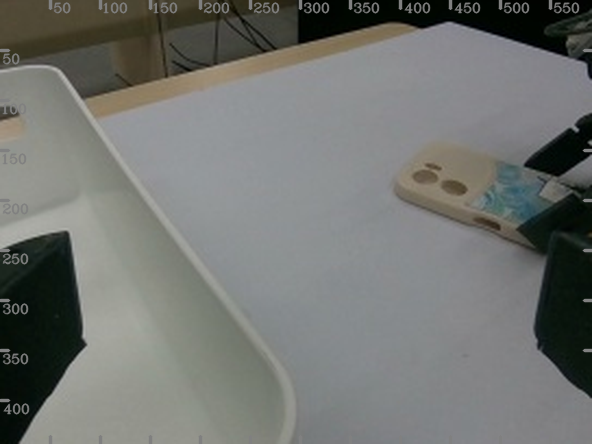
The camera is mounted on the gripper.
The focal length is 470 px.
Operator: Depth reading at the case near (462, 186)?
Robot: 0.340m
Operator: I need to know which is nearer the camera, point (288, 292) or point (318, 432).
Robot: point (318, 432)
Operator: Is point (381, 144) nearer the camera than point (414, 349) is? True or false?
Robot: false
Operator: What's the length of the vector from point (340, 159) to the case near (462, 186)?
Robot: 0.095m
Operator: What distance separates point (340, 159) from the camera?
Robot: 0.382m
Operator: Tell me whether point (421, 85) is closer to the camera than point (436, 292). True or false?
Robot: false
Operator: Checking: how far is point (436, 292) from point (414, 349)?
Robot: 0.044m
